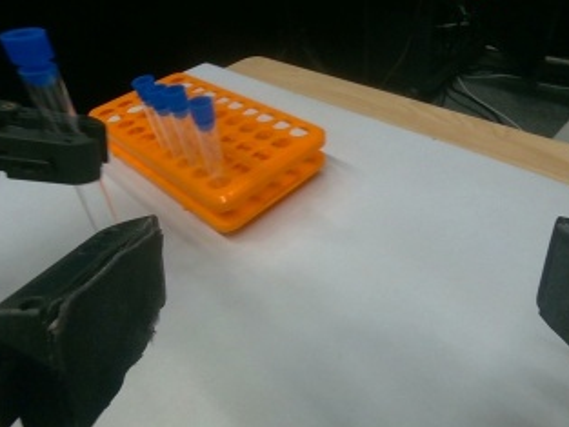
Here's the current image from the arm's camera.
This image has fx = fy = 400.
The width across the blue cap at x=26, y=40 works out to 0.6 inches.
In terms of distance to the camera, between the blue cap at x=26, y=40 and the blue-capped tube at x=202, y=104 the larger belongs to the blue-capped tube.
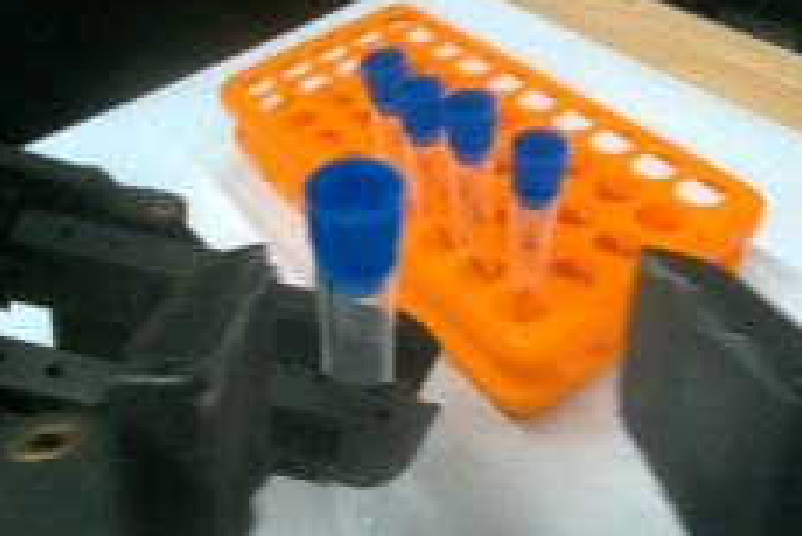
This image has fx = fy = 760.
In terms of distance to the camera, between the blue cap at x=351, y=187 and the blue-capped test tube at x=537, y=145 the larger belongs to the blue-capped test tube.
